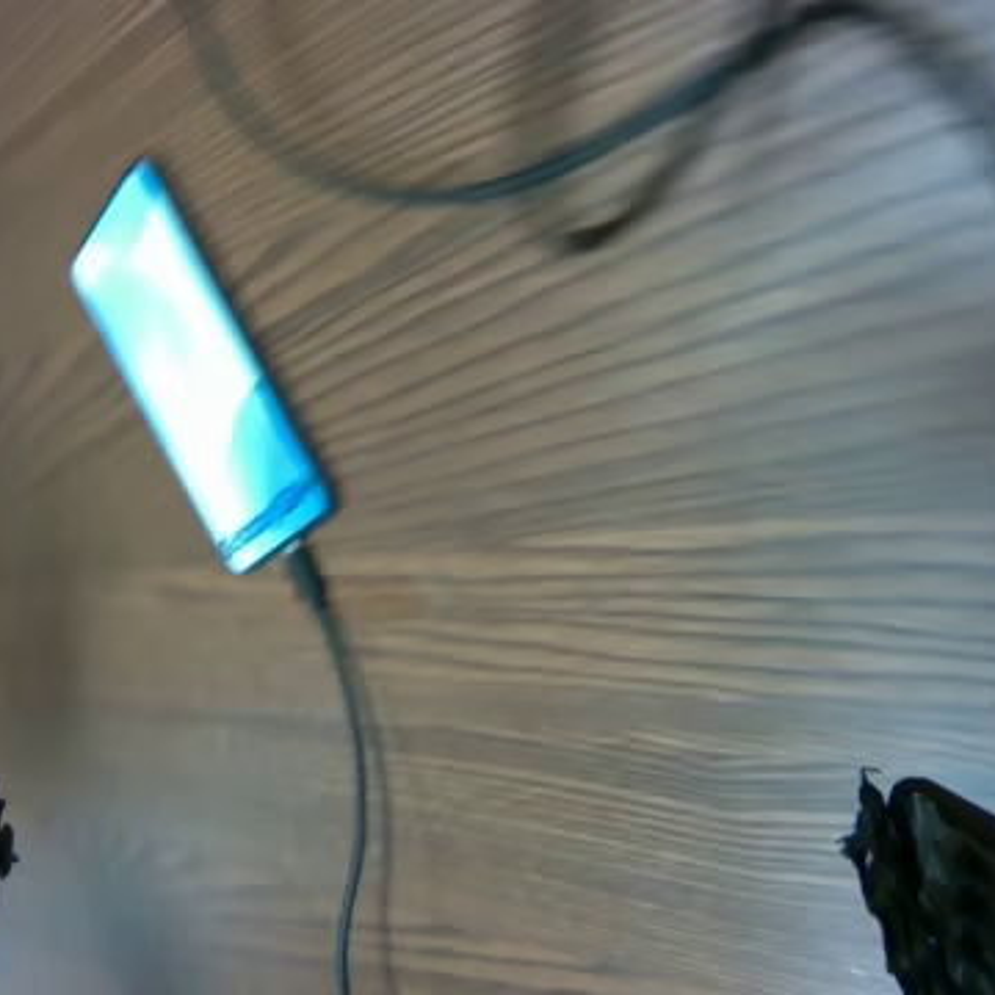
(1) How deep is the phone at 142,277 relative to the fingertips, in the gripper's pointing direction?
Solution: 292 mm
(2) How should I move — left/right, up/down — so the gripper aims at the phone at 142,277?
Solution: left by 124 mm; up by 1 mm
